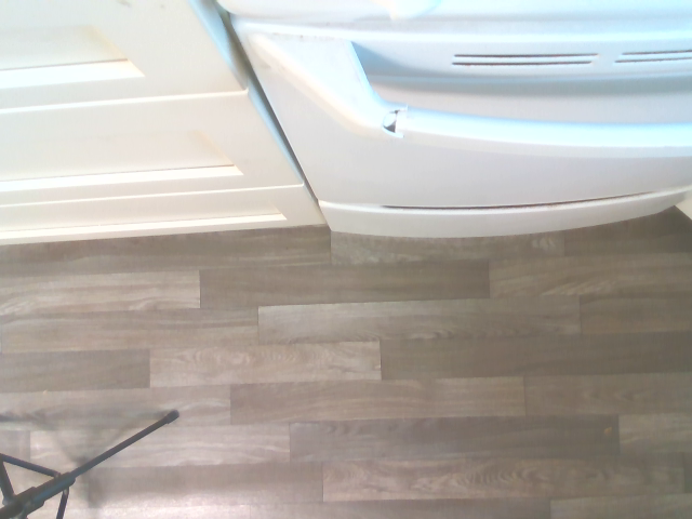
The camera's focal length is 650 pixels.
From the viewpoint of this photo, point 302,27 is 40.8 centimeters away.
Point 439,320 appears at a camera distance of 119.7 centimeters.
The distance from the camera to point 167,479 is 119.9 centimeters.
